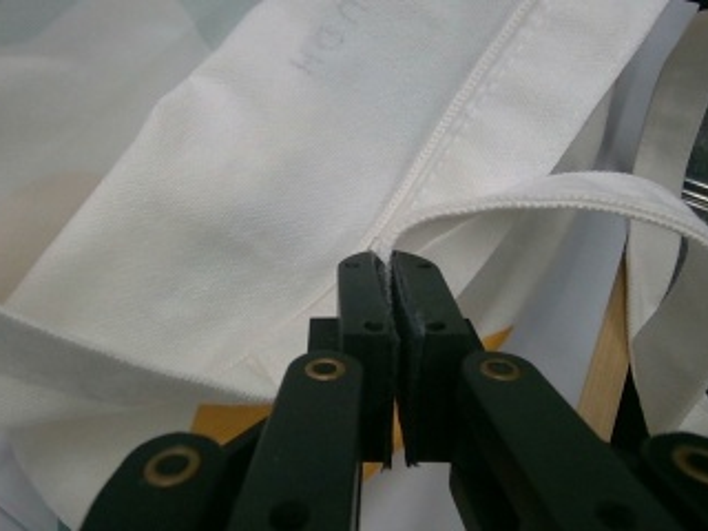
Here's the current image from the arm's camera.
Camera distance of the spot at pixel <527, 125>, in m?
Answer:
The spot at pixel <527, 125> sits about 0.155 metres away.
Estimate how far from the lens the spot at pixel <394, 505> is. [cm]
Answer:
16.6 centimetres from the camera.
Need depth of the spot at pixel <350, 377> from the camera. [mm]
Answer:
70 millimetres, roughly.
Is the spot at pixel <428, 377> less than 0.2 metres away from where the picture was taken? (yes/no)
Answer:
yes
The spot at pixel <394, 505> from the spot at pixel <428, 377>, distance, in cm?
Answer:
Straight line: 10.9 centimetres.
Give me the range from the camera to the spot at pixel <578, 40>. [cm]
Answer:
Somewhere near 16.5 centimetres.
